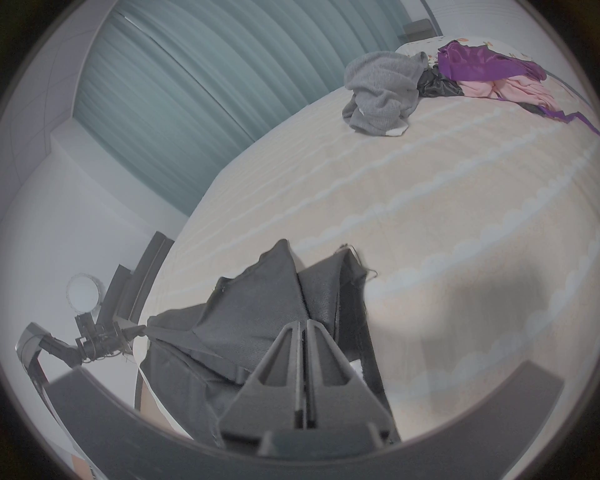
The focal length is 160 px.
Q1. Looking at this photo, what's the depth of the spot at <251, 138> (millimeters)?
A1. I'd estimate 1343 millimeters.

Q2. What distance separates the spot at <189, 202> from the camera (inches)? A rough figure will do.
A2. It's 84 inches away.

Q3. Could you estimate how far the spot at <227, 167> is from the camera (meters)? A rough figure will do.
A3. Looks like 1.16 meters.

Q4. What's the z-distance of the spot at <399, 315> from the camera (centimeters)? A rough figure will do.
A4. Depth: 10 centimeters.

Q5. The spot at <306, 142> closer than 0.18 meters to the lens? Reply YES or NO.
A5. NO

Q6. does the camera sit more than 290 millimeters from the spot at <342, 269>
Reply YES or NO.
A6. NO

